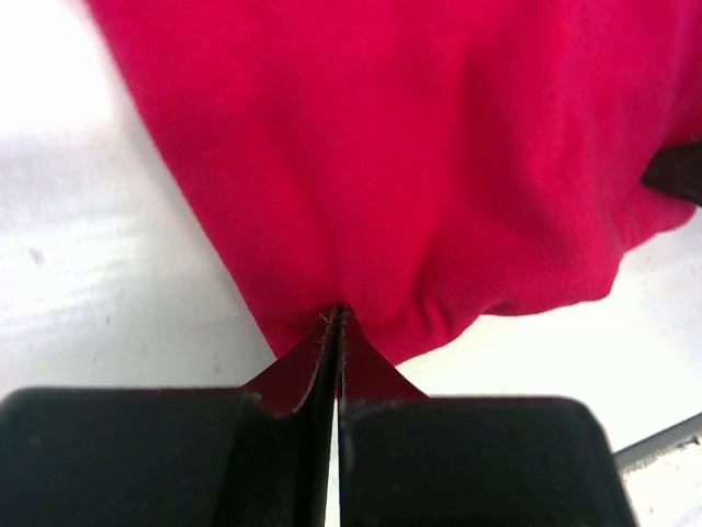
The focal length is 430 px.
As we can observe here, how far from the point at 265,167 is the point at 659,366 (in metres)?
0.236

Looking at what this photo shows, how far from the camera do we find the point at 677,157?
0.162m

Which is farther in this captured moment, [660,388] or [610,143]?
[660,388]

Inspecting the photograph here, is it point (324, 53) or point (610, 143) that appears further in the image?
point (610, 143)

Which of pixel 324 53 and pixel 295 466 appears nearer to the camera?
pixel 295 466

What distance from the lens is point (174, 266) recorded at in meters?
0.130

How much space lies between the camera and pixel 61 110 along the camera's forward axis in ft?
0.355

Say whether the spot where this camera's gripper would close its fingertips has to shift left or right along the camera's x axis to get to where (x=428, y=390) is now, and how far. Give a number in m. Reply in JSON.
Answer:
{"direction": "right", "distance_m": 0.038}

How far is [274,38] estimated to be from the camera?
4.54 inches

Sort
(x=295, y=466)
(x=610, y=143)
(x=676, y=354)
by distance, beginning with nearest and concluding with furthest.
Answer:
1. (x=295, y=466)
2. (x=610, y=143)
3. (x=676, y=354)

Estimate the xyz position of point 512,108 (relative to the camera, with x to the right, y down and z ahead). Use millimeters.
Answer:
(50, -51, 137)

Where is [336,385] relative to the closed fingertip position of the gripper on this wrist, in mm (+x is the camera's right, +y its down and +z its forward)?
(4, -1, -64)

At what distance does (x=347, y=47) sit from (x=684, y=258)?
196 mm

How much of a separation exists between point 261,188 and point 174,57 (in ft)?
0.132

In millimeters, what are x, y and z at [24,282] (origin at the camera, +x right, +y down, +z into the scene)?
(-93, 4, 118)

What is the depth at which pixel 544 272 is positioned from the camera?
15.7 cm

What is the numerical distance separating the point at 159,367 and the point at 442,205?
110 mm

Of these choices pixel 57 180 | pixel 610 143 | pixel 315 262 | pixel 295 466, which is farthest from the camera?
pixel 610 143

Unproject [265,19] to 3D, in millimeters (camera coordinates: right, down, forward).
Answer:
(-25, -66, 113)

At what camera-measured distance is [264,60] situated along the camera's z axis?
117 mm

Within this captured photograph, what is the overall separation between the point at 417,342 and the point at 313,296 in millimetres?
44

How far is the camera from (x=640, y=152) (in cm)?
16.9

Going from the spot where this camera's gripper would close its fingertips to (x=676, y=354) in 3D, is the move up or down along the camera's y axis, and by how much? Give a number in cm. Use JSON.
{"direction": "down", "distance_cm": 2.4}

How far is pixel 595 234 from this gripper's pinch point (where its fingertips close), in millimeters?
102

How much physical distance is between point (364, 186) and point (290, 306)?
0.047m

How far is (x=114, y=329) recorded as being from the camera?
0.131 metres

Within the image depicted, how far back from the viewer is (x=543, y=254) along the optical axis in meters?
0.154
